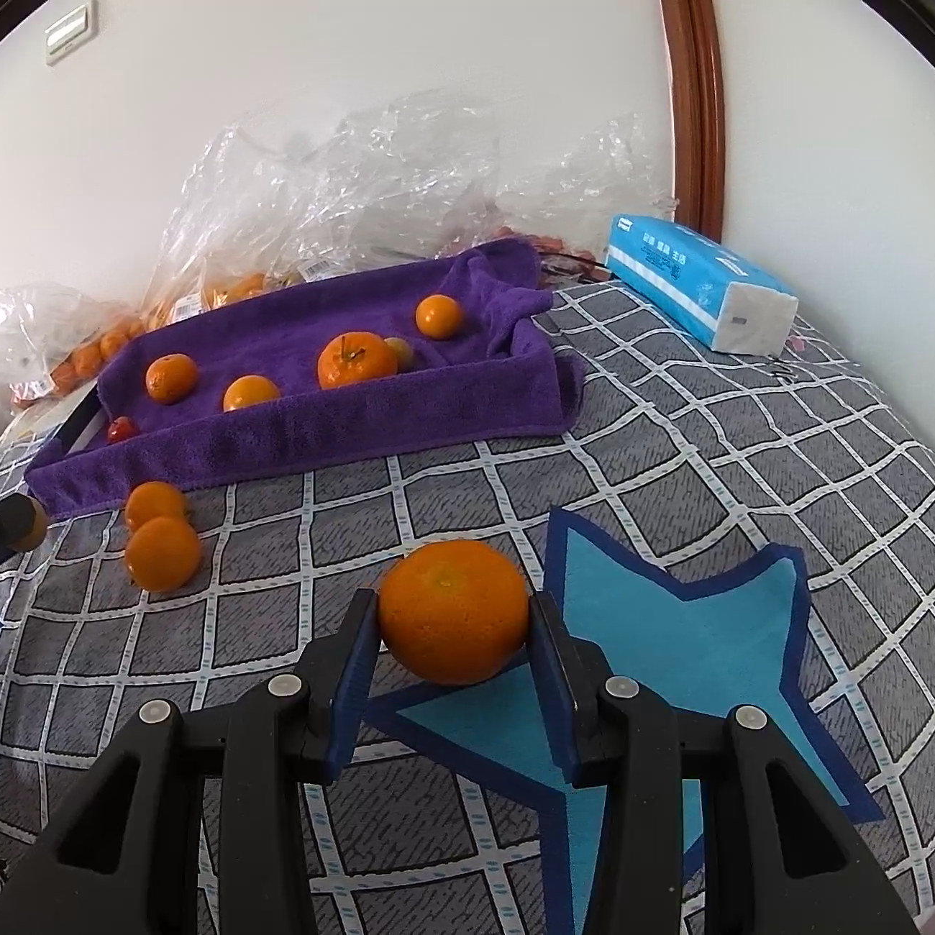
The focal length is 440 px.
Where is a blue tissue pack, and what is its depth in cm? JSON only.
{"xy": [698, 285], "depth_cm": 24.2}
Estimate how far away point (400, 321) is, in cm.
30.7
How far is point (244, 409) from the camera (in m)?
0.189
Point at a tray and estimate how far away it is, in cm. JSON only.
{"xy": [331, 432], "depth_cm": 19.9}
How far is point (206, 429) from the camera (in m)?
0.188
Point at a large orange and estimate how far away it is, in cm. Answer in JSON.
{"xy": [454, 610], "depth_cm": 10.0}
